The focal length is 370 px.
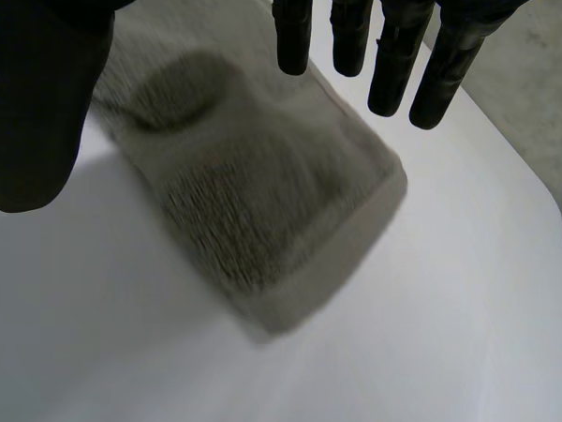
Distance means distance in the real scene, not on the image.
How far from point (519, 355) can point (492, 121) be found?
41.1 centimetres

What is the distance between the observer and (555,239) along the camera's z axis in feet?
1.599

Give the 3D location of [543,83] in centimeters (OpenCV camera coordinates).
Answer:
(37.6, -18.2, 52.6)

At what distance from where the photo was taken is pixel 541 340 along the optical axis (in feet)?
1.081

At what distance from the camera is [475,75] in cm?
56.3

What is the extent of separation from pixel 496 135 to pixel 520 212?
0.162m

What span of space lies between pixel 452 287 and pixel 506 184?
262mm

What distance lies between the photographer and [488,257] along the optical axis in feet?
1.098

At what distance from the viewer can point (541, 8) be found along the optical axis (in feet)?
1.600

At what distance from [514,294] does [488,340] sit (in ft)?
0.284

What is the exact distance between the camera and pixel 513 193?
1.527ft

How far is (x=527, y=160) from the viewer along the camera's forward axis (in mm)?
582

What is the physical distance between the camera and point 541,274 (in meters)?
0.399

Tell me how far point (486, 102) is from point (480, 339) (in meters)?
0.440

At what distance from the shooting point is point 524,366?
29.0cm

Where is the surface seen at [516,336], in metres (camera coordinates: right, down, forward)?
(0.193, 0.102, 0.303)

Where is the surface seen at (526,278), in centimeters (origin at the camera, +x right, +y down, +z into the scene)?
(24.5, 6.7, 36.9)

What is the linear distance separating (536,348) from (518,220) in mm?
166
